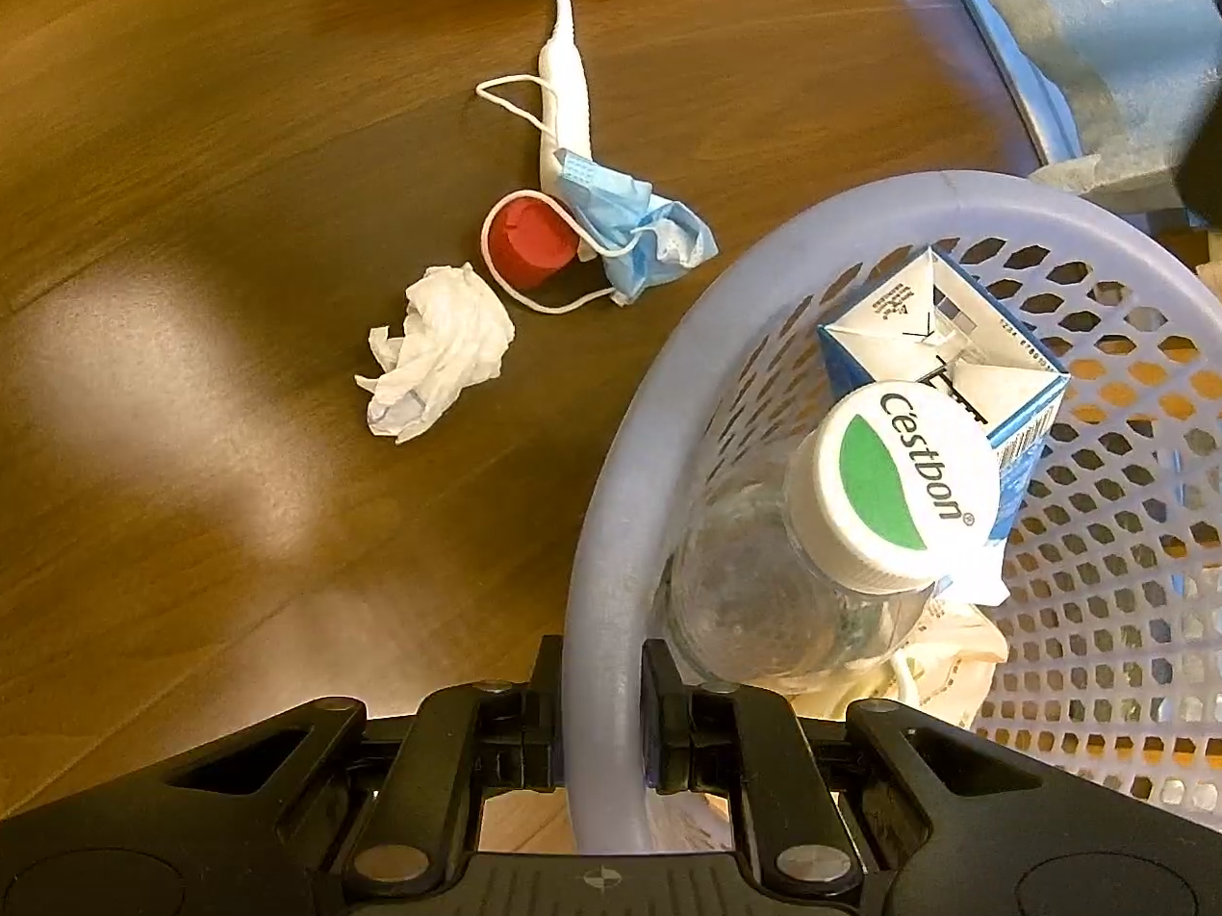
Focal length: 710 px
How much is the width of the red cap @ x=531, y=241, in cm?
3cm
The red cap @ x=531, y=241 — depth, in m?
0.26m
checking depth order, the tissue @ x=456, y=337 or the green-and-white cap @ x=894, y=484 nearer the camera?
the green-and-white cap
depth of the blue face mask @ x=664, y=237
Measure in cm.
26cm
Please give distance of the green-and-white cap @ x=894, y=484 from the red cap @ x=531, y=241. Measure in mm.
200mm
